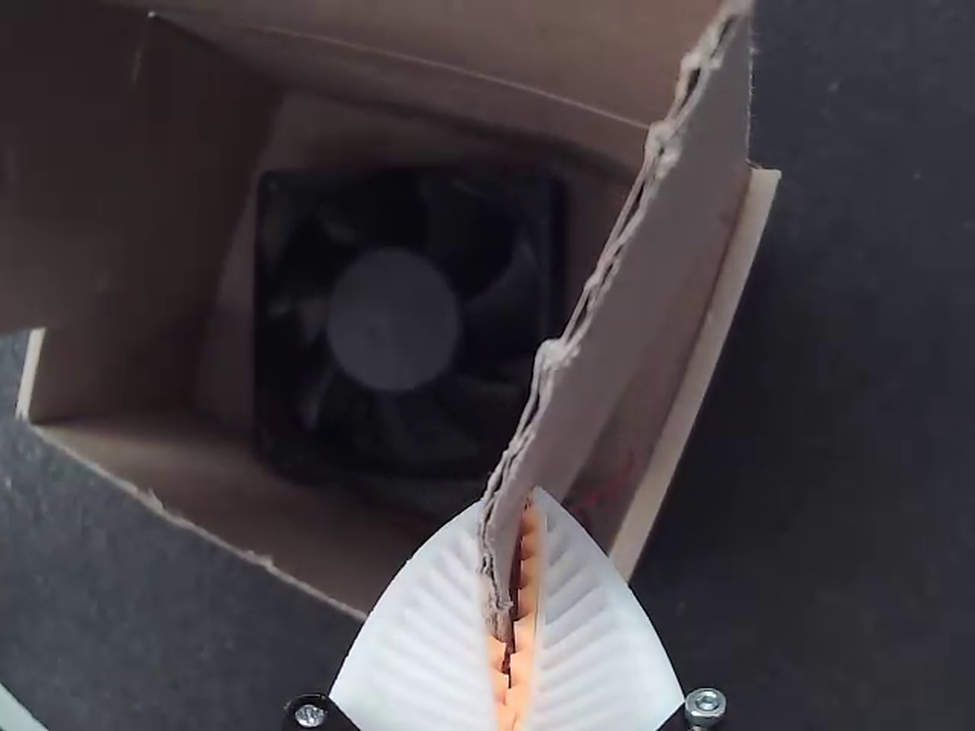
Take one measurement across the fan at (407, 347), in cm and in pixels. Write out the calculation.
Real size ≈ 10.4 cm
Edge pixels: (405, 502), (410, 167)
Size in the image = √((410 − 405)² + (502 − 167)²) = 335 px
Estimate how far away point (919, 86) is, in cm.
23.0
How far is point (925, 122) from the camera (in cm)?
23.1
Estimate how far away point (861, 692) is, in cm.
24.3
